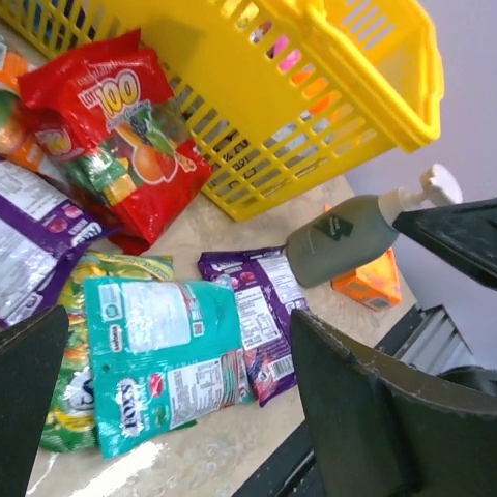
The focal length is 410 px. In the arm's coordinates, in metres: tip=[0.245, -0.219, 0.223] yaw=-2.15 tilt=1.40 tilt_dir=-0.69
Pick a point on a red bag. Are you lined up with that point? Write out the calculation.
Red bag: pixel (101, 113)
Spot straight below the gripper: (38, 405)
Error right in the picture ≈ -0.011 m (measured parallel to the ground, though from here the point appears right of the landing spot)
Error up in the picture ≈ 0.221 m
Picture right, in the arm's axes = (cos(yaw), sin(yaw)) = (cos(-2.15), sin(-2.15)) = (-0.547, -0.837)
Picture up, in the arm's axes = (-sin(yaw), cos(yaw)) = (0.837, -0.547)
Move = error right × picture right + error up × picture up = -0.011 × (-0.547, -0.837) + 0.221 × (0.837, -0.547) = (0.191, -0.112) m
New position = tip + move = (0.245, -0.219) + (0.191, -0.112) = (0.436, -0.331) m
Length of the move = √(0.191² + (-0.112)²) = 0.221 m
Lined up (within 0.02 m)? 0.221 ≥ 0.02, so no
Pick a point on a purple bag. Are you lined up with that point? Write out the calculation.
Purple bag: pixel (0, 237)
Spot straight below the gripper: (38, 405)
Error right in the picture ≈ -0.058 m
Error up in the picture ≈ 0.108 m
Picture right, in the arm's axes = (cos(yaw), sin(yaw)) = (cos(-2.15), sin(-2.15)) = (-0.547, -0.837)
Picture up, in the arm's axes = (-sin(yaw), cos(yaw)) = (0.837, -0.547)
Move = error right × picture right + error up × picture up = -0.058 × (-0.547, -0.837) + 0.108 × (0.837, -0.547) = (0.122, -0.011) m
New position = tip + move = (0.245, -0.219) + (0.122, -0.011) = (0.367, -0.230) m
Length of the move = √(0.122² + (-0.011)²) = 0.122 m
Lined up (within 0.02 m)? 0.122 ≥ 0.02, so no
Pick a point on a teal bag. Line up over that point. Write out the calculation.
Teal bag: pixel (168, 364)
Spot straight below the gripper: (38, 405)
Error right in the picture ≈ 0.090 m
Error up in the picture ≈ 0.034 m
Picture right, in the arm's axes = (cos(yaw), sin(yaw)) = (cos(-2.15), sin(-2.15)) = (-0.547, -0.837)
Picture up, in the arm's axes = (-sin(yaw), cos(yaw)) = (0.837, -0.547)
Move = error right × picture right + error up × picture up = 0.090 × (-0.547, -0.837) + 0.034 × (0.837, -0.547) = (-0.021, -0.094) m
New position = tip + move = (0.245, -0.219) + (-0.021, -0.094) = (0.224, -0.313) m
Length of the move = √((-0.021)² + (-0.094)²) = 0.096 m
Lined up before the move (within 0.02 m)? 0.096 ≥ 0.02, so no
